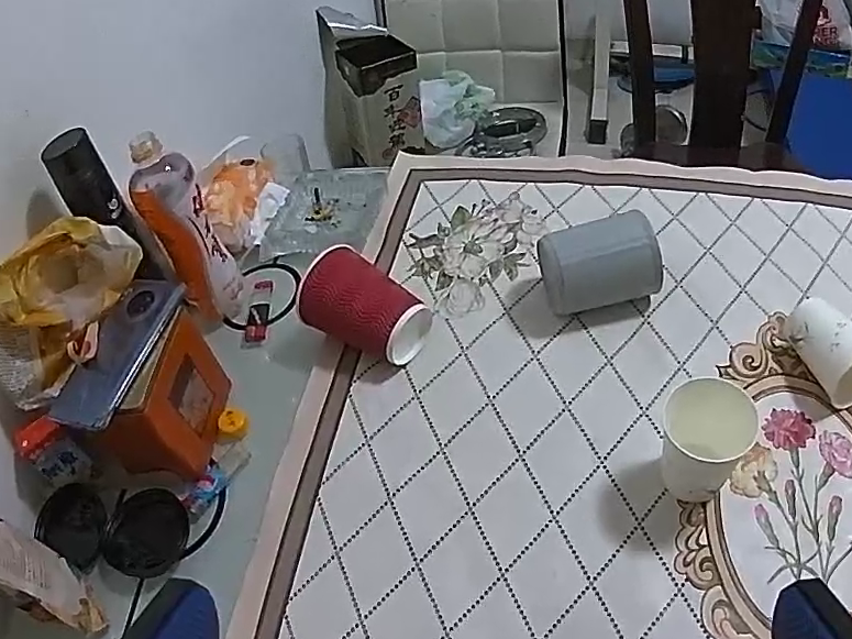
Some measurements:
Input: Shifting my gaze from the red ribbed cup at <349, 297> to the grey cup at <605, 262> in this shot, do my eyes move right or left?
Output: right
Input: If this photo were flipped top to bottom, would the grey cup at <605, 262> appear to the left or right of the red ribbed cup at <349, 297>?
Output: right
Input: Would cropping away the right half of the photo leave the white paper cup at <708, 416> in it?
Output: no
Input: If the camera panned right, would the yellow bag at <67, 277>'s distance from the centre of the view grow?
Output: yes
